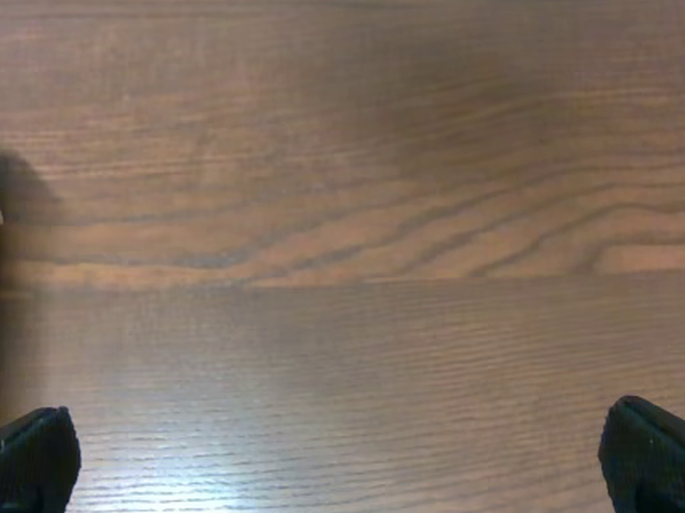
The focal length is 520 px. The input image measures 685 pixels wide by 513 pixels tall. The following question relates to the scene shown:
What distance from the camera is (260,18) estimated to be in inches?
14.26

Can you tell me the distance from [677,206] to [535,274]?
0.349 ft

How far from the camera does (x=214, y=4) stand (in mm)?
364

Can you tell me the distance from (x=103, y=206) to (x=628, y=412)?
1.092 feet

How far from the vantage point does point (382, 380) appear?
326 millimetres

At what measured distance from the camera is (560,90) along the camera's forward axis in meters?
0.36

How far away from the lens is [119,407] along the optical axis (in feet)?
1.06

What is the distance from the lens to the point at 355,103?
35.3cm

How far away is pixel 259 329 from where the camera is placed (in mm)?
330

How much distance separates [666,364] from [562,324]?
0.07m

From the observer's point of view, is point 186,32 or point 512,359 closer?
point 512,359

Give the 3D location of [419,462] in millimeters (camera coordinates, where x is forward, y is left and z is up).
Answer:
(319, -47, -126)

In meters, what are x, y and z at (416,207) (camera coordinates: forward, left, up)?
(0.343, -0.048, 0.032)

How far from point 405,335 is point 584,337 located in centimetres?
11.3

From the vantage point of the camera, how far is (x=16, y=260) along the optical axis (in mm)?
336

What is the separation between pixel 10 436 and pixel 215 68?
322 mm

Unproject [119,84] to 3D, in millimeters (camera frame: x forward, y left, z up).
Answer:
(354, 154, 119)

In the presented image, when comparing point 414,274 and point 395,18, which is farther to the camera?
point 395,18

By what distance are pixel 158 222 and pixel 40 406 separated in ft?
0.45

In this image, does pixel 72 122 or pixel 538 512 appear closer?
pixel 538 512

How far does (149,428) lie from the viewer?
0.32 metres
